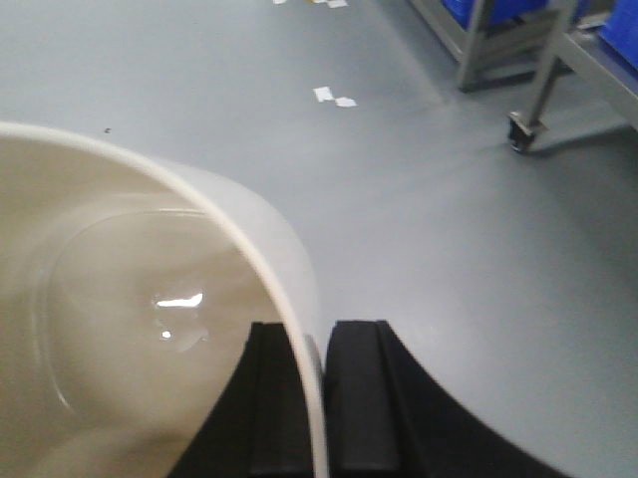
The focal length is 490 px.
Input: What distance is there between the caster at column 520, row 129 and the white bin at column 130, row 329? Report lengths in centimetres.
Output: 142.2 centimetres
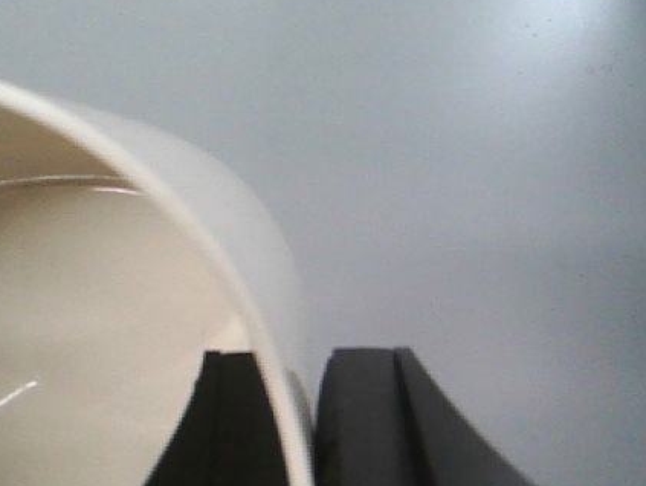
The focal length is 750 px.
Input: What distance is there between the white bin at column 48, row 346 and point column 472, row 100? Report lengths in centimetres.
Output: 135.2 centimetres
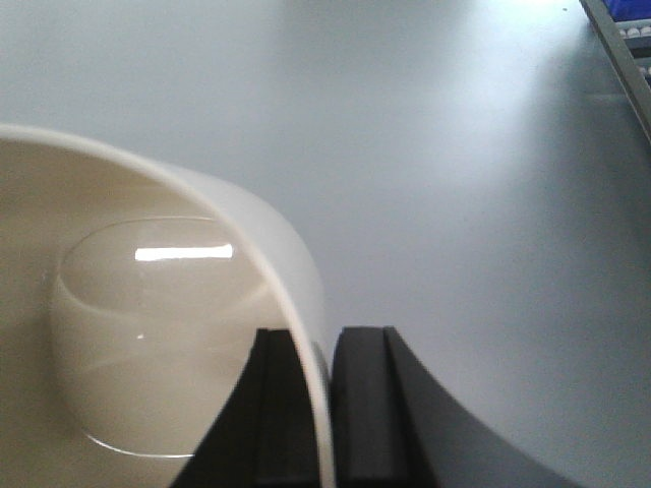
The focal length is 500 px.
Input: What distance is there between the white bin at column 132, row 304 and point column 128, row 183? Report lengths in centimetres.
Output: 4.1 centimetres
